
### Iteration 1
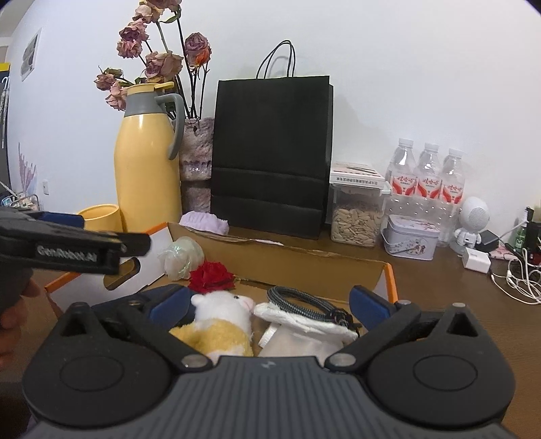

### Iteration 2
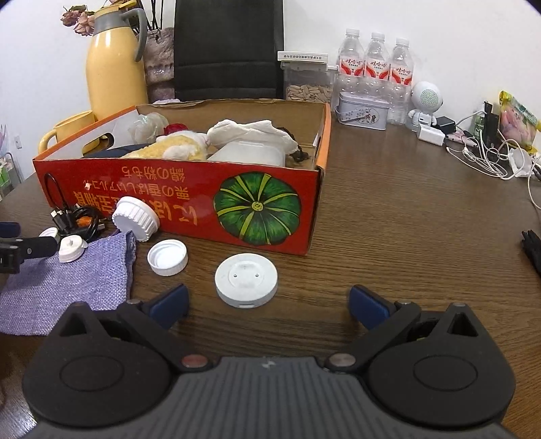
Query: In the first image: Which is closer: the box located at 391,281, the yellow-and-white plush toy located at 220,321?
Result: The yellow-and-white plush toy.
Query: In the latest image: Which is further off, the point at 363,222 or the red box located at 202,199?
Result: The point at 363,222.
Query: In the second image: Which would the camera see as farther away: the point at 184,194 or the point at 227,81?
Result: The point at 227,81.
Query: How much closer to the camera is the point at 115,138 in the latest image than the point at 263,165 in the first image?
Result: 7.0 in.
